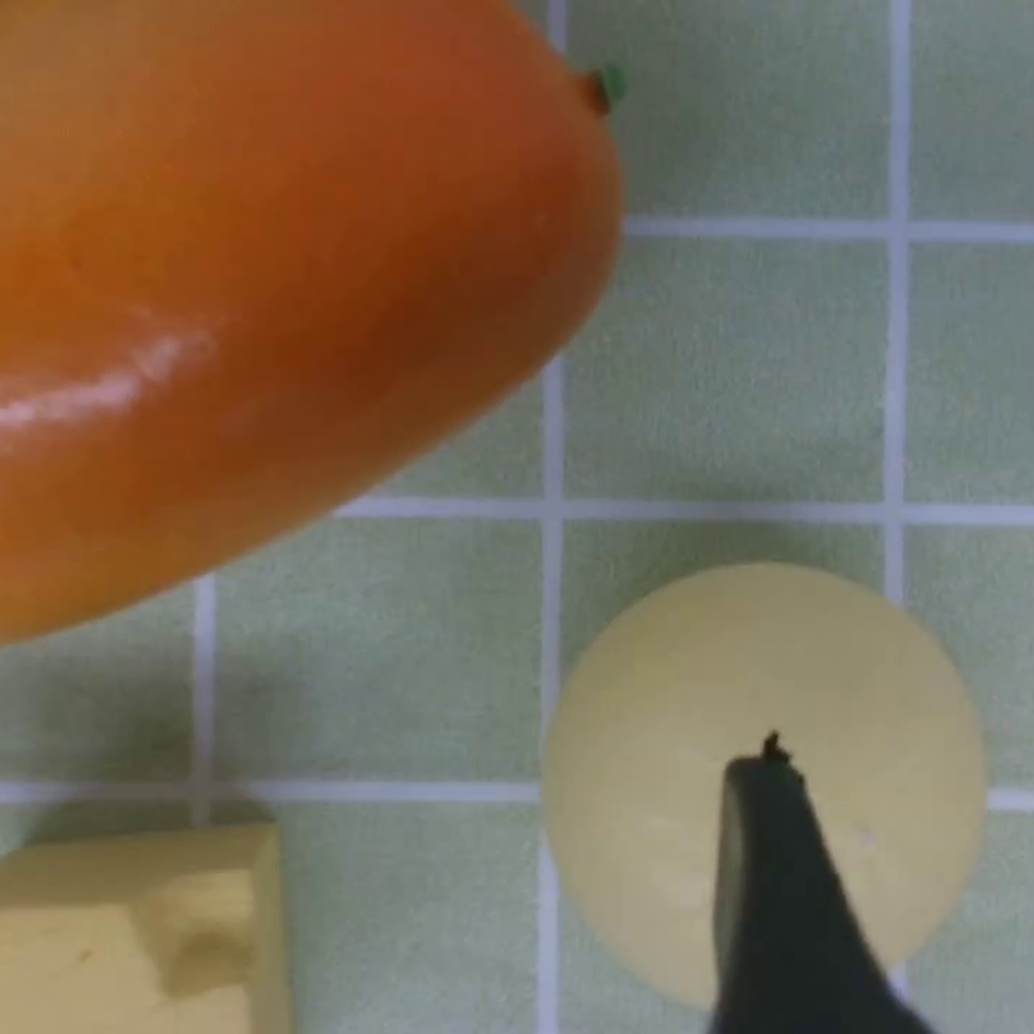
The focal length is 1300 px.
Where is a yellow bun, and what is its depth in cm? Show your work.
Position in the image: (761, 648)
Opposite edges: (547, 825), (979, 728)
Apparent span = sqrt((979 - 547)^2 + (825 - 728)^2) = 443 px
Physical span: about 5.3 cm
Distance = focal length * physical span / apparent span = 1300 * 5.3 / 443 = 15.6 cm
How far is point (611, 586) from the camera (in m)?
0.18
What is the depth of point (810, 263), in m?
0.18
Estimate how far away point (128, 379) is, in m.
0.13
